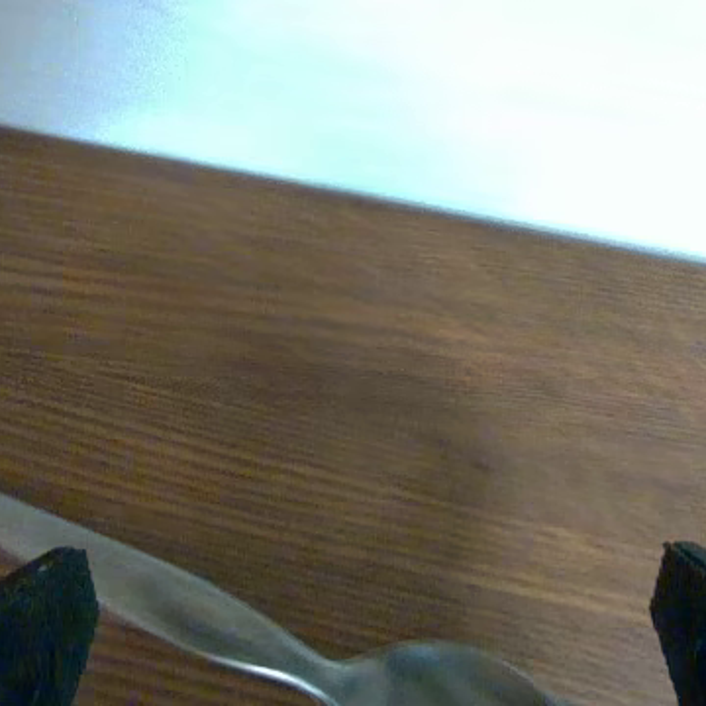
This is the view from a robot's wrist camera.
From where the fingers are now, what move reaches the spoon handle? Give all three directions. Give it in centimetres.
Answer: left: 4 centimetres / down: 2 centimetres / forward: 2 centimetres
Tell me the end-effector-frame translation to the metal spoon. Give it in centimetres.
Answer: right: 1 centimetre / down: 3 centimetres / forward: 1 centimetre
